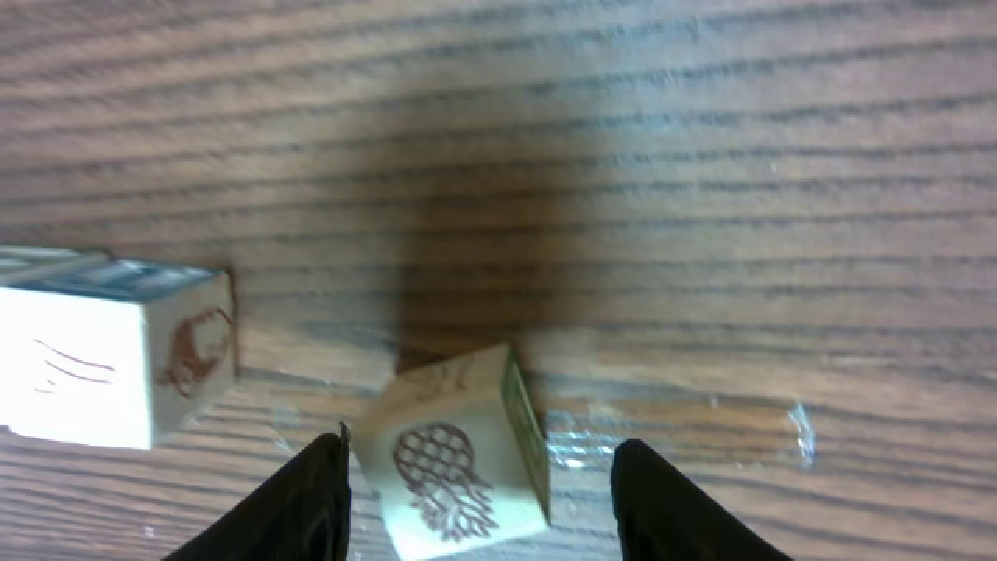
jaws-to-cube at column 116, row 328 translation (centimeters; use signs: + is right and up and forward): [-7.0, 2.4, 0.8]
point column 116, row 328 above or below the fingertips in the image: above
